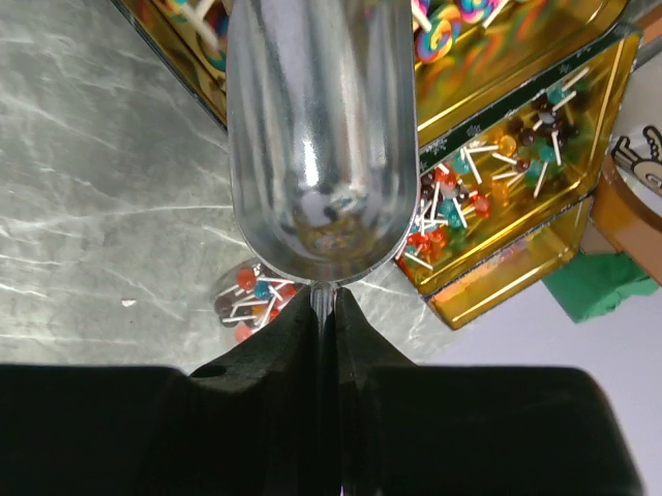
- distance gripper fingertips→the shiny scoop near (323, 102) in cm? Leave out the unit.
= 6.8
